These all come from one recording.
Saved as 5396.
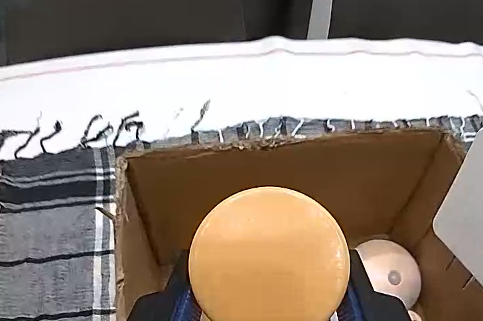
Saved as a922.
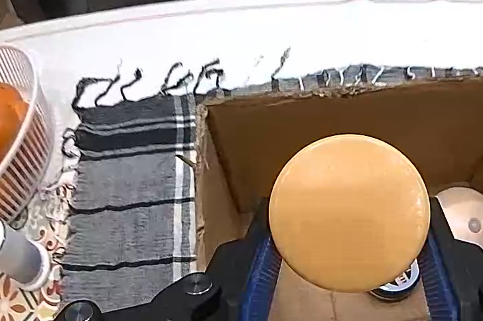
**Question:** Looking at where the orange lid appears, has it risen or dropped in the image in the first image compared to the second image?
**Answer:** dropped

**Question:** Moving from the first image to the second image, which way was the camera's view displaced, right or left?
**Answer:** left

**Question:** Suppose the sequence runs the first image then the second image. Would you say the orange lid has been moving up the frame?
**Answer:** yes

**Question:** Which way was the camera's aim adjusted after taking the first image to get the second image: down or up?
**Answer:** down

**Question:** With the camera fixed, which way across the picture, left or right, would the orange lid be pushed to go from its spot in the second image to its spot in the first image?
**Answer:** left

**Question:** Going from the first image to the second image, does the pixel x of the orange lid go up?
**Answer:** yes

